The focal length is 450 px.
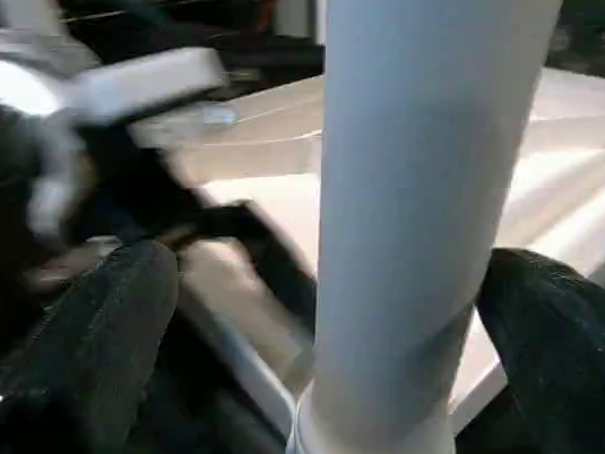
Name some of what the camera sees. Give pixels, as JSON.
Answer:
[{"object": "leg", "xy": [430, 178]}]

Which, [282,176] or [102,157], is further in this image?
[282,176]

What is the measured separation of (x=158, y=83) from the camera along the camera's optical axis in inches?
7.81

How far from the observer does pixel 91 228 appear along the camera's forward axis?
8.45 inches

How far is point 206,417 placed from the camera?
8.26 inches

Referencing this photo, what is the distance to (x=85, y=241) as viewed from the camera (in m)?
0.22

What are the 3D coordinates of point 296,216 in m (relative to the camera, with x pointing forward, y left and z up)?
(0.350, 0.005, 0.008)

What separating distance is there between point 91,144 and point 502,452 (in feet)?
0.74

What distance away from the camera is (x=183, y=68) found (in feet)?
0.67

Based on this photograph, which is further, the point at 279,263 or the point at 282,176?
the point at 282,176

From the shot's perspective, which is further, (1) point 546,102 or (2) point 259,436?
(1) point 546,102

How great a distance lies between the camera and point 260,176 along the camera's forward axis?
1.348 ft

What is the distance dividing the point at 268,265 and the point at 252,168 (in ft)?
0.61

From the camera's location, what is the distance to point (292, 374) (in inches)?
8.61

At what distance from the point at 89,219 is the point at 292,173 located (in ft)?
0.74

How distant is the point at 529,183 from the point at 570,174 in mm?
41

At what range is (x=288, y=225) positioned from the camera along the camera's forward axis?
0.34m

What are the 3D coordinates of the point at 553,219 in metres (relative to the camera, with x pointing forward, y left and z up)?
(0.324, -0.181, 0.006)
